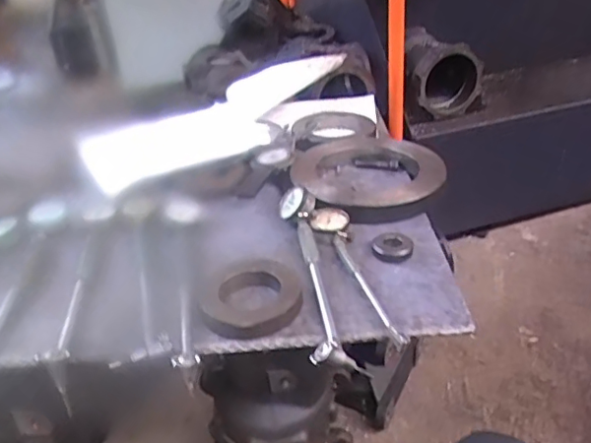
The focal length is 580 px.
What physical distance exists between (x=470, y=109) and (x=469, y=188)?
43.0 cm

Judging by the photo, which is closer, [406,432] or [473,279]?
[406,432]

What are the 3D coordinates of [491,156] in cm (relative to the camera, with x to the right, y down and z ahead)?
(55.7, -18.6, 163.7)

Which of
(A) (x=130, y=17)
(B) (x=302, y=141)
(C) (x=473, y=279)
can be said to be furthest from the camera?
(A) (x=130, y=17)

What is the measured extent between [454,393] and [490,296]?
0.352 m

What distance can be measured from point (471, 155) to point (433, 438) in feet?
2.873

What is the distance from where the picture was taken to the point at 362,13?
1499 millimetres

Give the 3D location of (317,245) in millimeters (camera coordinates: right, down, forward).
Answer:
(30, 32, 766)

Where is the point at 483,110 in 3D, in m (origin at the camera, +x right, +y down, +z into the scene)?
(0.473, -0.280, 1.451)

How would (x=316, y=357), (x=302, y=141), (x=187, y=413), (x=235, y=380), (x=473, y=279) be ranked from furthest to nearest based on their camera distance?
1. (x=473, y=279)
2. (x=187, y=413)
3. (x=302, y=141)
4. (x=235, y=380)
5. (x=316, y=357)

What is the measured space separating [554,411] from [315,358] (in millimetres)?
737

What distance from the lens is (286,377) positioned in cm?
72.0

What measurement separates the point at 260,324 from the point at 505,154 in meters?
1.240

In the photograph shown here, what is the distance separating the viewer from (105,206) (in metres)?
0.865

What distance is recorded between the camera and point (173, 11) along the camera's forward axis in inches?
79.16

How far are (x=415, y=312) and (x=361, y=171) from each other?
362 mm

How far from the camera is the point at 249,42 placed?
1.521 metres

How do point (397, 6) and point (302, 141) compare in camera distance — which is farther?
point (397, 6)

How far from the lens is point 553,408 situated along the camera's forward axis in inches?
43.29

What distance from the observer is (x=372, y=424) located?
42.32 inches

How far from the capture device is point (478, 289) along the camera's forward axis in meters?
1.413

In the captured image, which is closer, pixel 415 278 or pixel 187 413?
pixel 415 278

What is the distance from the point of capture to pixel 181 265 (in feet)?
2.683
